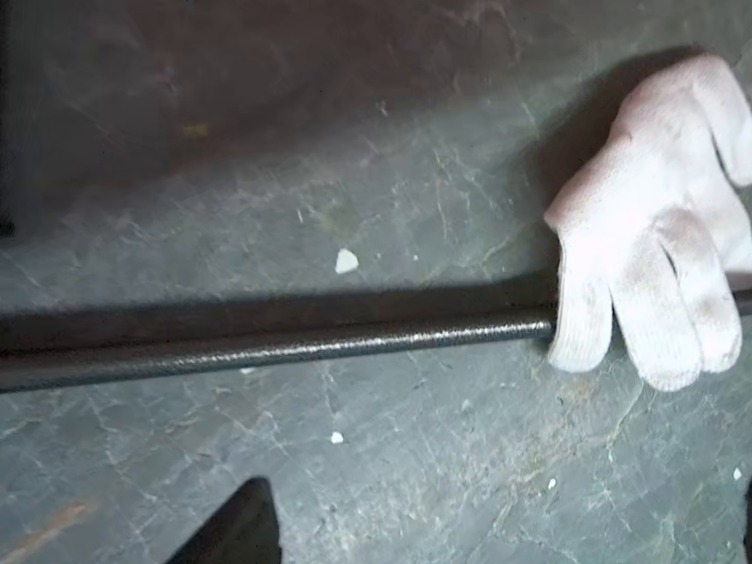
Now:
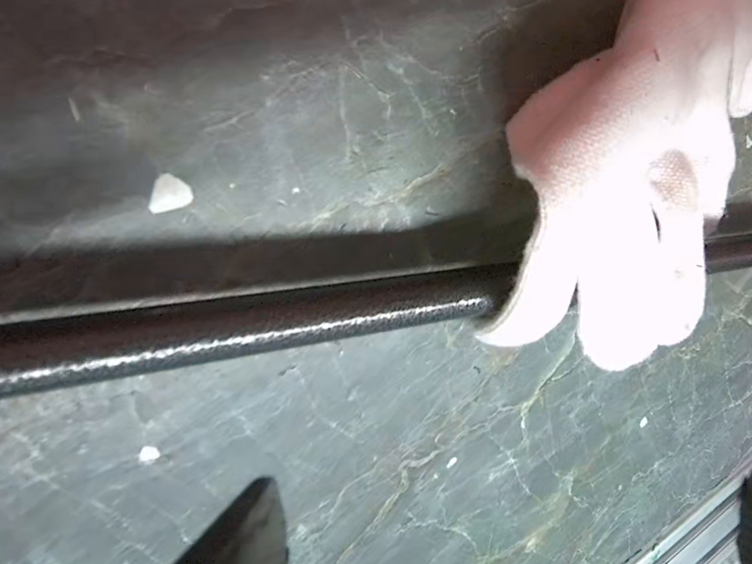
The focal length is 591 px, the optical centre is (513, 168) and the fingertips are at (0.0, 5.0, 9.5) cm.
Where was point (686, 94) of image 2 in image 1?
[673, 164]
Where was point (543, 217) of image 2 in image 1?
[563, 246]
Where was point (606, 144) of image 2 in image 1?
[600, 195]
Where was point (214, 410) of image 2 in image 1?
[375, 409]
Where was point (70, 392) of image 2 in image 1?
[292, 381]
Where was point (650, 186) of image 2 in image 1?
[657, 232]
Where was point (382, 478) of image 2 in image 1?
[496, 488]
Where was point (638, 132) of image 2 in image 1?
[629, 187]
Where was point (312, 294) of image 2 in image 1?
[427, 317]
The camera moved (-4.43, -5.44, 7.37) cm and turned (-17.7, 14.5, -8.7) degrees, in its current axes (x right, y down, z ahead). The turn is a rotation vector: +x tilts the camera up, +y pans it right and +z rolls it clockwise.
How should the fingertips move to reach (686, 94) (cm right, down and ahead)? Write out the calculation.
Same point in image 1: (673, 164)
Lens distortion: small
With the camera's turn undone = (673, 164) rotated by (17.7, -14.5, 8.7) degrees = (536, -8)
Parallax in x = 536 - 686 = -150 px
Pixels from centre = 536 - 513 = 23 px
Depth = (focal length * move right - pixels from centre * move ahead) / parallax = (591 * (-4.43) - 23 * 7.37) / (-150) = (-2618.13 - 169.51) / (-150) = -2787.64 / (-150) = 18.6 cm
Right of the camera = (x - centre x) * depth / focal length = (686 - 513) * 18.6 / 591 = 5.4 cm
Down from the camera = (y - centre y) * depth / focal length = (94 - 168) * 18.6 / 591 = -2.3 cm
From the fingertips = (right, down, depth) - fingertips = (5.4, -2.3, 18.6) - (0.0, 5.0, 9.5) = (5.4, -7.3, 9.1) cm
Between the fingers? no
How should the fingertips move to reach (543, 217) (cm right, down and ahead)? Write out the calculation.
Same point in image 1: (563, 246)
Lens distortion: small
With the camera's turn undone = (563, 246) rotated by (17.7, -14.5, 8.7) degrees = (413, 57)
Parallax in y = 57 - 217 = -160 px
Pixels from centre = 57 - 168 = -111 px
Depth = (focal length * move down - pixels from centre * move ahead) / parallax = (591 * (-5.44) - (-111) * 7.37) / (-160) = (-3215.04 - (-818.07)) / (-160) = -2396.97 / (-160) = 15.0 cm
Right of the camera = (x - centre x) * depth / focal length = (543 - 513) * 15.0 / 591 = 0.8 cm
Down from the camera = (y - centre y) * depth / focal length = (217 - 168) * 15.0 / 591 = 1.2 cm
From the fingertips = (right, down, depth) - fingertips = (0.8, 1.2, 15.0) - (0.0, 5.0, 9.5) = (0.8, -3.8, 5.5) cm
Between the fingers? no
